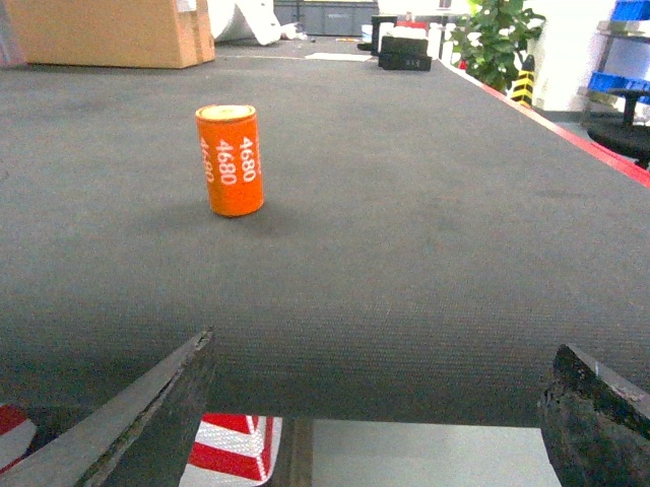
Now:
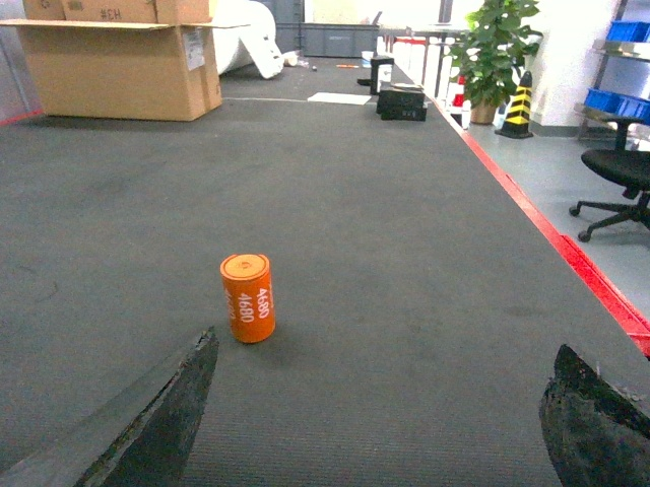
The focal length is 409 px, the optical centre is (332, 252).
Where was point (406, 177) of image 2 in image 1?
[412, 105]
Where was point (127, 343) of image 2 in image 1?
[83, 216]
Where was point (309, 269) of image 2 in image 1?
[305, 163]
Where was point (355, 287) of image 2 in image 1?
[359, 176]
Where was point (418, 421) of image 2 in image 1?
[442, 282]
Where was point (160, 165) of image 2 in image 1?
[145, 95]
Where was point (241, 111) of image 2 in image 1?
[235, 63]
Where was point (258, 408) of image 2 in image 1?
[239, 269]
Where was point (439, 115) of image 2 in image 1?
[444, 68]
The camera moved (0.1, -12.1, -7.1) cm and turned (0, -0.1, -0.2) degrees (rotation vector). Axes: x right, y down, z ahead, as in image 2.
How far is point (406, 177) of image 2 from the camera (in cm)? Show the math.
In image 1: (412, 105)
Lens distortion: small
Without the rotation = (412, 105) rotated by (0, 0.1, 0.2) degrees = (413, 105)
Disparity in y = 105 - 177 = -72 px
Pixels from centre = 105 - 252 = -147 px
Depth = (focal length * move down - pixels from centre * move ahead) / disparity = (409 * (-12.1) - (-147) * (-7.1)) / (-72) = (-4948.9 - 1043.7) / (-72) = -5992.6 / (-72) = 83.2 cm
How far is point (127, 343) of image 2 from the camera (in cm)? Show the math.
In image 1: (83, 216)
Lens distortion: small
Without the rotation = (83, 216) rotated by (0, 0.1, 0.2) degrees = (84, 215)
Disparity in y = 215 - 343 = -128 px
Pixels from centre = 215 - 252 = -37 px
Depth = (focal length * move down - pixels from centre * move ahead) / disparity = (409 * (-12.1) - (-37) * (-7.1)) / (-128) = (-4948.9 - 262.7) / (-128) = -5211.6 / (-128) = 40.7 cm
